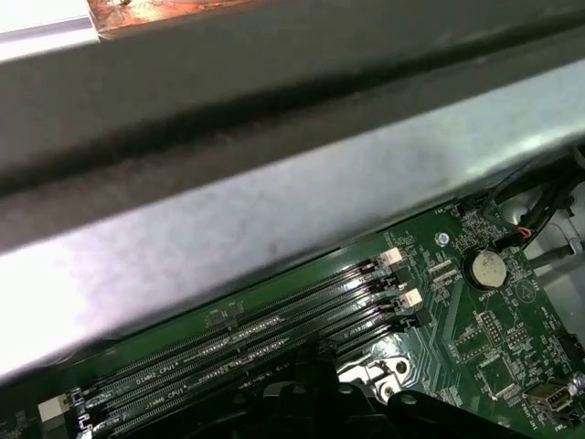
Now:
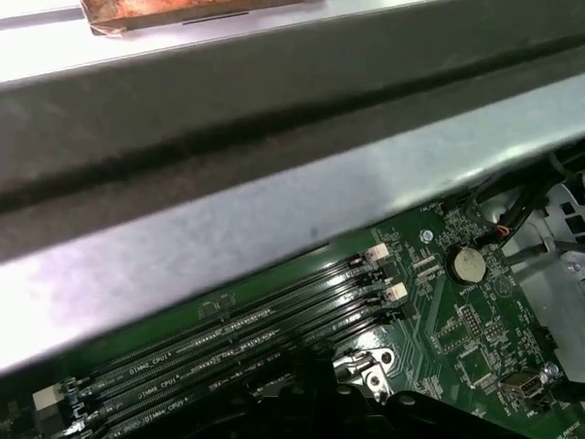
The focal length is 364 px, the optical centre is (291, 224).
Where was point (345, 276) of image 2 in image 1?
[356, 282]
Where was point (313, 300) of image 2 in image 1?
[324, 307]
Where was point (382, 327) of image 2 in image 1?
[396, 335]
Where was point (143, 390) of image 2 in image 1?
[149, 400]
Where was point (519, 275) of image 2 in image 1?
[543, 279]
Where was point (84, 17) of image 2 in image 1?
[92, 26]
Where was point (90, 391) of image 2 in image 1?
[96, 402]
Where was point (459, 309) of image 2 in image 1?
[478, 316]
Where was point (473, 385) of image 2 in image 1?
[494, 396]
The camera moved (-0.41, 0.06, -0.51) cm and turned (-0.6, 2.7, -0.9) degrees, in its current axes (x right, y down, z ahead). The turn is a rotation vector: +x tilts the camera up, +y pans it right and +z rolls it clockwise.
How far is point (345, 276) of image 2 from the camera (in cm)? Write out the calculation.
Match in image 1: (356, 282)
Lens distortion: small
With the camera's turn undone = (356, 282) rotated by (0.6, -2.7, 0.9) degrees = (337, 279)
Shift in x = 337 − 345 = -8 px, too small to triangulate
Estimated depth ≈ 18.3 cm
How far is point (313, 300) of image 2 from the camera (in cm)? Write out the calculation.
Match in image 1: (324, 307)
Lens distortion: small
With the camera's turn undone = (324, 307) rotated by (0.6, -2.7, 0.9) degrees = (305, 303)
Shift in x = 305 − 313 = -8 px, too small to triangulate
Estimated depth ≈ 17.8 cm
